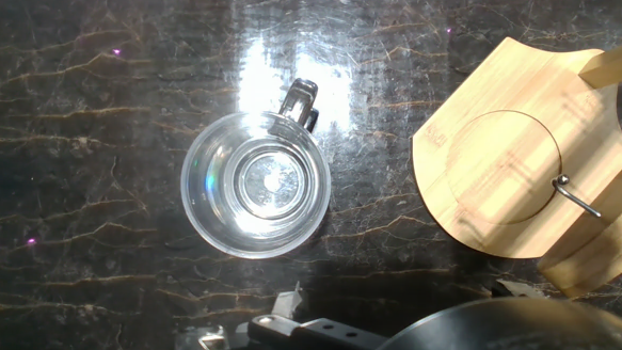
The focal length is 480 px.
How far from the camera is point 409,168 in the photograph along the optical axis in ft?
1.384

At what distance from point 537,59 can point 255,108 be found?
0.244 metres

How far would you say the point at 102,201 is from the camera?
0.424m

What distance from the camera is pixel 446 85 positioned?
42.1 centimetres

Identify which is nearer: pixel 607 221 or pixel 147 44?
pixel 607 221

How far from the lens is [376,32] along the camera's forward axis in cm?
42.1

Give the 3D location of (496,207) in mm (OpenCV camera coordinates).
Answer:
(159, 28, 413)

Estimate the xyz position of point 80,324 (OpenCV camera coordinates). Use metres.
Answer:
(-0.202, 0.132, 0.425)

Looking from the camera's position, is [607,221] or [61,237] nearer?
[607,221]

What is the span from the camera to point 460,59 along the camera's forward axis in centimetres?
42.1

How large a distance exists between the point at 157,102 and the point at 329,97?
0.150m

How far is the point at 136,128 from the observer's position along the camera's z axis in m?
0.424

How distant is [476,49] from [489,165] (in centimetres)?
10.1

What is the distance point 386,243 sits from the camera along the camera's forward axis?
1.386 ft

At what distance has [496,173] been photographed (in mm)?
413

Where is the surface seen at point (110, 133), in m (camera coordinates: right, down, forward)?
(-0.175, -0.036, 0.424)

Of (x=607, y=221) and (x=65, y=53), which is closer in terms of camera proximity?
(x=607, y=221)

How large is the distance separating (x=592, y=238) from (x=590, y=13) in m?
0.295

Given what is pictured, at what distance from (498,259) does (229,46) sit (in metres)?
0.299

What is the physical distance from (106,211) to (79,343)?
11.8 centimetres

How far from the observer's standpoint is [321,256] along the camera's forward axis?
16.65 inches
